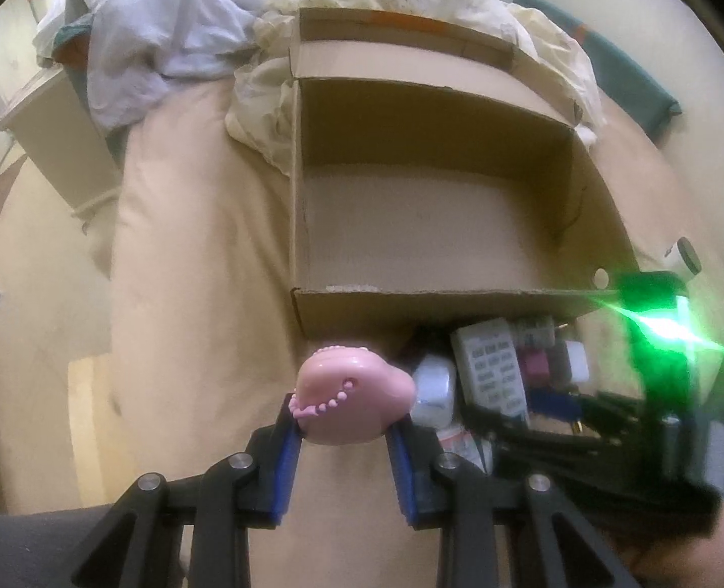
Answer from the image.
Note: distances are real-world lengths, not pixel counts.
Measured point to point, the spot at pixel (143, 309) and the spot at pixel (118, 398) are 82 mm apart.
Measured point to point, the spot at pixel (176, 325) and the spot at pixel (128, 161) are 262 mm apart.
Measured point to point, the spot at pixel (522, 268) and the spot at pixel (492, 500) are 274 mm apart.
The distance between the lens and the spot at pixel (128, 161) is 294 mm.
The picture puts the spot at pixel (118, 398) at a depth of 192 mm.
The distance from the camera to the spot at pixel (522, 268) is 289 mm.
